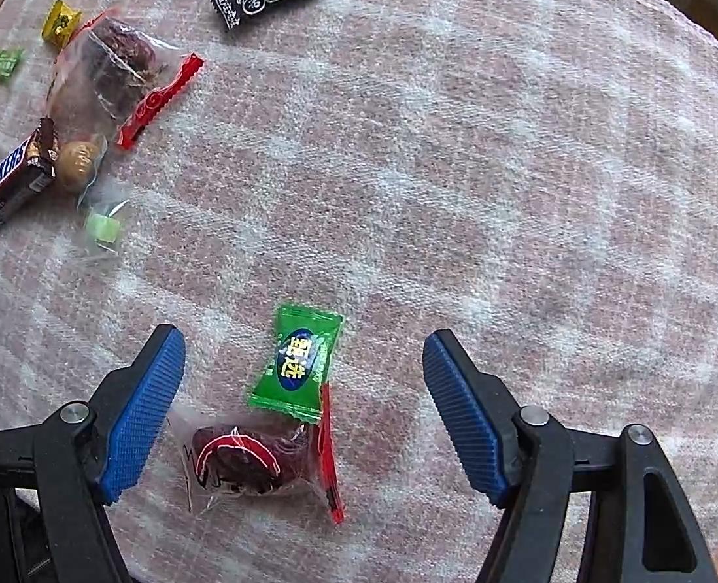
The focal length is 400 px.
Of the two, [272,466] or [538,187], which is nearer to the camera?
[272,466]

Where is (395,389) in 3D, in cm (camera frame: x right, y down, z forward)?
(1.5, 3.9, 15.7)

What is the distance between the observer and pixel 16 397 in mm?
166

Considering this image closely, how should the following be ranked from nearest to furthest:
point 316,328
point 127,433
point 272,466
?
point 127,433
point 272,466
point 316,328

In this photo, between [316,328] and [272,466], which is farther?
[316,328]

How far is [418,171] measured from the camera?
0.155 m

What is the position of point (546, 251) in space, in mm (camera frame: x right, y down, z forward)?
(77, -13, 151)

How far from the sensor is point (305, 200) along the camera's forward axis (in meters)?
0.158

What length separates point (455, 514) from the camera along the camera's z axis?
156mm

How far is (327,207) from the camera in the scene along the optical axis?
0.157m

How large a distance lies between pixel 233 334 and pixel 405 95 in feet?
0.402

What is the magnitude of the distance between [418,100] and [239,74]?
0.081 metres

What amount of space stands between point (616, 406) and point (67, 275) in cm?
26.9

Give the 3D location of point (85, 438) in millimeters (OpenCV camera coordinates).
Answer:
(-53, 32, 64)

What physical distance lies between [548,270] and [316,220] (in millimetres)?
97

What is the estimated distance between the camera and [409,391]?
0.157 meters

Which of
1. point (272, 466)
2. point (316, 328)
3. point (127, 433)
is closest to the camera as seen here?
point (127, 433)

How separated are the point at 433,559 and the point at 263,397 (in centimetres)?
11.5

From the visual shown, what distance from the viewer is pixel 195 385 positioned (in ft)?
0.526

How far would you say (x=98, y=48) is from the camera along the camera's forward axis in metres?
0.132

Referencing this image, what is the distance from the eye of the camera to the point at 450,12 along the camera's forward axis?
0.492ft

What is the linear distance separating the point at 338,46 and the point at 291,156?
5.6 cm
